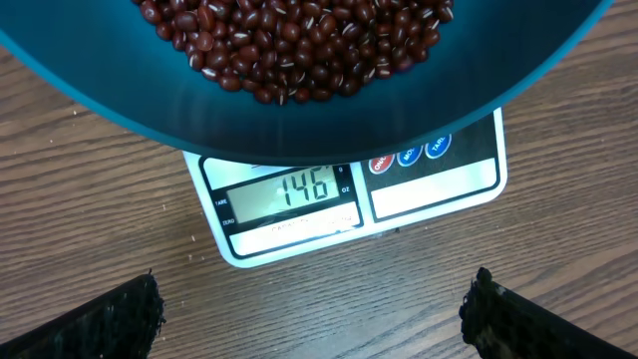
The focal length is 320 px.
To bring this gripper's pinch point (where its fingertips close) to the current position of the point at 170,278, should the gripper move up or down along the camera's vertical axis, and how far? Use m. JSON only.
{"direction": "down", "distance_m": 0.021}

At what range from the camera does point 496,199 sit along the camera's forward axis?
184 millimetres

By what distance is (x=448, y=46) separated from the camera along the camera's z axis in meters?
0.117

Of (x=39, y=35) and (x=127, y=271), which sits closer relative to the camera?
(x=39, y=35)

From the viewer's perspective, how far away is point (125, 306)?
0.260ft

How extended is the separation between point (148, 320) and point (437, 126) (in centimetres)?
9.3

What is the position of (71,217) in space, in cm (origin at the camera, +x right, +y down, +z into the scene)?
(-13.3, 2.0, 17.1)

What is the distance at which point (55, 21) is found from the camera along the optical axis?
3.16 inches

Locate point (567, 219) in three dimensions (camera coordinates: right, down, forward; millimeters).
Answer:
(145, 23, 188)

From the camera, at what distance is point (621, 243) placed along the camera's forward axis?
0.192 m

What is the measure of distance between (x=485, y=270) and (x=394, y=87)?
127 mm

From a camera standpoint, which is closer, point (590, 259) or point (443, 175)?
point (443, 175)

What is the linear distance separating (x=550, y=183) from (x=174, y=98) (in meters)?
0.198

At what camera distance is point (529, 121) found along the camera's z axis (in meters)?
0.179

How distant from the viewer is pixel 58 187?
0.169m

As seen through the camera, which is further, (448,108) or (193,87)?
(193,87)

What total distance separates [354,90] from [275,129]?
0.039 m

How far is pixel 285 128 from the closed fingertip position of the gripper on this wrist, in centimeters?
5.2

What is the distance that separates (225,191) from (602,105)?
21.1 cm

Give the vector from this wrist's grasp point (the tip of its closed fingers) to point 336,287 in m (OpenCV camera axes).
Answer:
(0.010, 0.027, 0.090)

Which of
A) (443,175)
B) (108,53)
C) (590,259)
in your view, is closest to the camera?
(108,53)

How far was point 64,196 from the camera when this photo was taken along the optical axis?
170mm

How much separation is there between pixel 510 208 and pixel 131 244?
0.214 meters

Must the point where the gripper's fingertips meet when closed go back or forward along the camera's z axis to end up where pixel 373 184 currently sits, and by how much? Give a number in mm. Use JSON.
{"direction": "forward", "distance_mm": 66}

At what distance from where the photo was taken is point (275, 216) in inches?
6.35

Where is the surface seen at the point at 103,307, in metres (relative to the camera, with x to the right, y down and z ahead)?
(-0.049, 0.029, 0.072)

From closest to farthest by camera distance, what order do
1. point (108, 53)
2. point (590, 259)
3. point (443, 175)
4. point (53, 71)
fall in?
point (53, 71) < point (108, 53) < point (443, 175) < point (590, 259)
